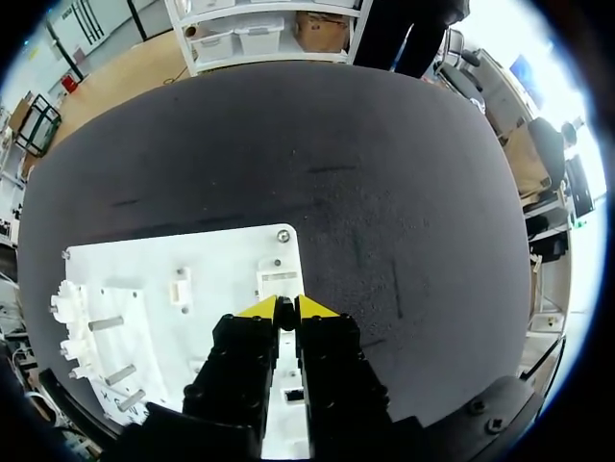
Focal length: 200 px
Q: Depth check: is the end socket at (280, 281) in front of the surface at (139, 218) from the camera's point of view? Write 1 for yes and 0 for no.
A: 1
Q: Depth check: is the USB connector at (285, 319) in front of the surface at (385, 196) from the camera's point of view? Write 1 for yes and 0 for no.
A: 1
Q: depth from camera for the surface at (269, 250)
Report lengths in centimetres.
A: 14.8 cm
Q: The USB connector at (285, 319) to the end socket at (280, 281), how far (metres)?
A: 0.029 m
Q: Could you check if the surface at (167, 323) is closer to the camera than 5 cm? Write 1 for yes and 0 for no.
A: 0
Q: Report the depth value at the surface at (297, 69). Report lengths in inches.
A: 8.2 in
